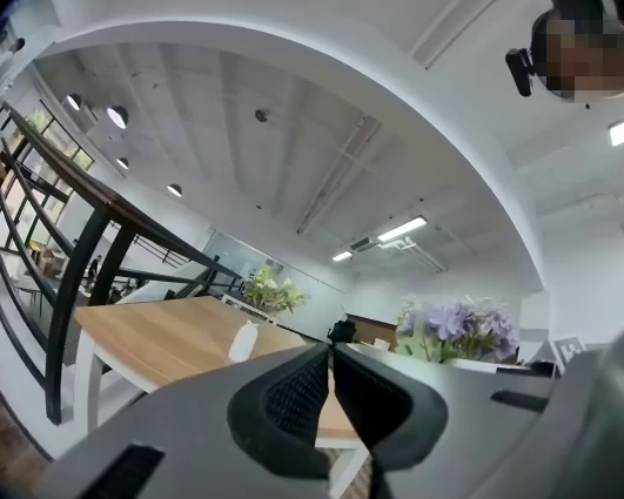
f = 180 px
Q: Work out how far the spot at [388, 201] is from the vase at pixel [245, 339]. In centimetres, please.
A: About 323 cm.
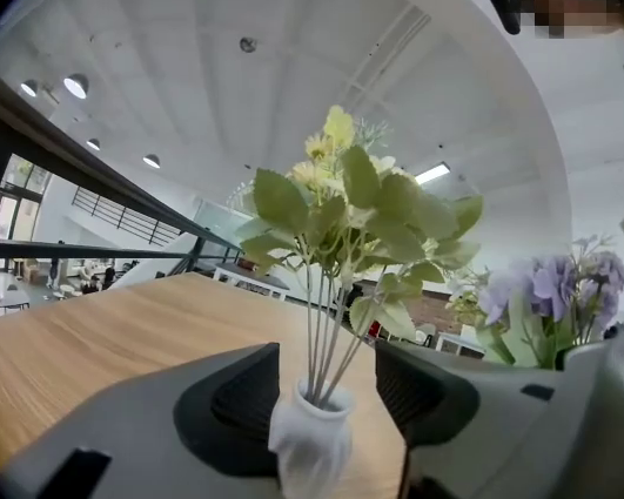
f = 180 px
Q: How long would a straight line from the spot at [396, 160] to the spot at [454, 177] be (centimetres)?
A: Around 100 cm.
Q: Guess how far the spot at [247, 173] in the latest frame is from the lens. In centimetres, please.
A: It's 459 cm away.
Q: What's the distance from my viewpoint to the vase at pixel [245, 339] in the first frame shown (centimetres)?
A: Estimated at 46 cm.
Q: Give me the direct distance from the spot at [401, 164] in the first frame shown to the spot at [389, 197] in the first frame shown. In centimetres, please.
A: Straight line: 74 cm.
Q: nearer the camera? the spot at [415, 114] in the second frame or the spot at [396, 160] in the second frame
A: It looks like the spot at [415, 114] in the second frame is nearer.
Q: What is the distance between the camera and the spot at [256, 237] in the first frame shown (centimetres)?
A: The depth is 552 cm.
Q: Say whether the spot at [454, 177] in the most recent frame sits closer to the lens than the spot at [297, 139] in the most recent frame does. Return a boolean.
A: true
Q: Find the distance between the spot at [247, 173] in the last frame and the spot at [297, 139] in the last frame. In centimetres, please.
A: That's roughly 218 cm.
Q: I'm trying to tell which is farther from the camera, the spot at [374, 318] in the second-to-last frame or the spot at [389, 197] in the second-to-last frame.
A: The spot at [374, 318] in the second-to-last frame, by depth.
